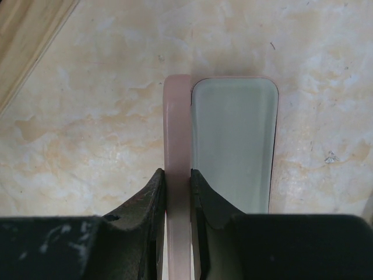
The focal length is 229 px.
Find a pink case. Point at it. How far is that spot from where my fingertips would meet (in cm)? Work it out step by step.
Where the fingertips would meet: pixel (180, 172), depth ≈ 14.9 cm
Pink case: pixel (177, 122), depth ≈ 12.4 cm
Ahead = object depth - fingertip depth = 12.4 - 14.9 = -2.5 cm
Right of the fingertips ≈ -0.1 cm
Down from the fingertips ≈ -3.0 cm
Total distance = sqrt(ahead^2 + right^2 + down^2) = sqrt((-2.5)^2 + (-0.1)^2 + (-3.0)^2) = 3.9 cm
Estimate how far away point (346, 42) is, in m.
0.197
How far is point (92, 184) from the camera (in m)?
0.263
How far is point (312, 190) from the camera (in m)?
0.221
